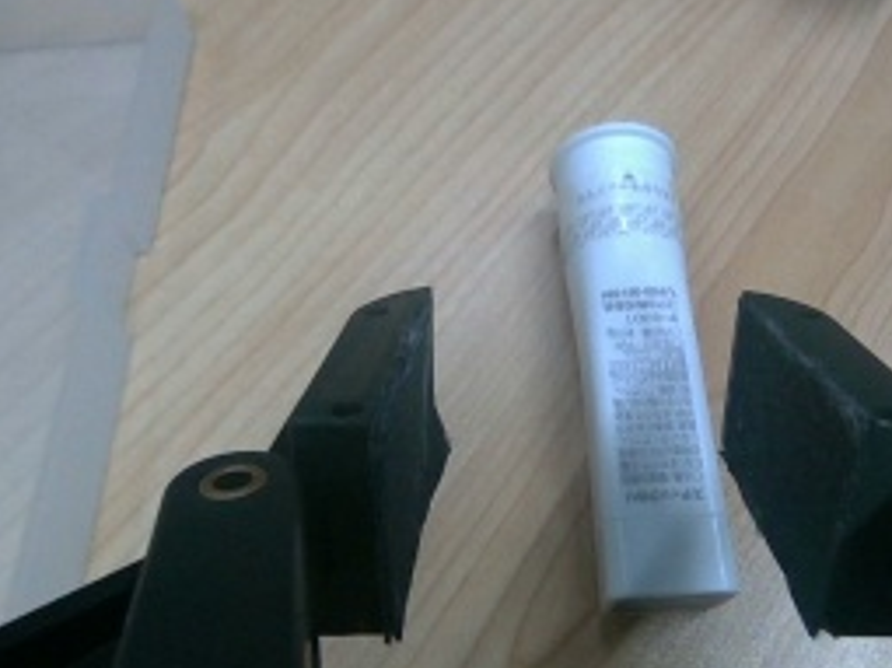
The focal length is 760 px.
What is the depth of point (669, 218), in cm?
14.2
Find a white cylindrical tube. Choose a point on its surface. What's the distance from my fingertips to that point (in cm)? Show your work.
Where the fingertips would meet: pixel (579, 379), depth ≈ 11.4 cm
White cylindrical tube: pixel (666, 557), depth ≈ 11.4 cm
Ahead = object depth − fingertip depth = 11.4 − 11.4 = 0.0 cm
Right of the fingertips ≈ 1.3 cm
Down from the fingertips ≈ 2.7 cm
Straight-line distance = √(ahead² + right² + down²) = √(0.0² + 1.3² + 2.7²) = 3.0 cm
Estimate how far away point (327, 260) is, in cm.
16.6
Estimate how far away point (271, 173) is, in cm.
17.9
